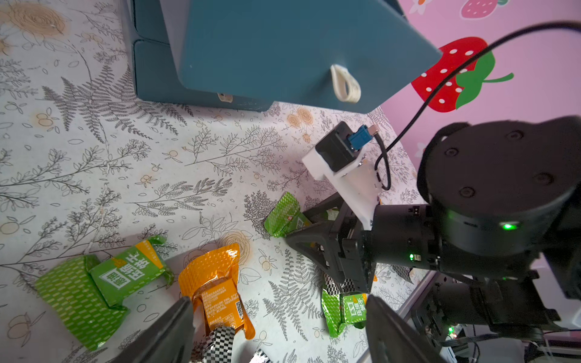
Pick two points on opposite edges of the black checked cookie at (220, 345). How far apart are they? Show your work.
Physical size ≈ 2.1 cm
Edges: (207, 343), (232, 347)
Size in pixels = sqrt((232 - 207)^2 + (347 - 343)^2) = 25 px
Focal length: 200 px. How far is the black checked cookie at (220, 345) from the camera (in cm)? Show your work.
Distance = focal length * physical size / size in pixels = 200 * 2.1 / 25 = 16.8 cm
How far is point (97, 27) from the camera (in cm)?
24.8
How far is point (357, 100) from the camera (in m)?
0.12
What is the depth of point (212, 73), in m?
0.10
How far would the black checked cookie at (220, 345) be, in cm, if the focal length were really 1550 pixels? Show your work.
Distance = focal length * physical size / size in pixels = 1550 * 2.1 / 25 = 130.2 cm
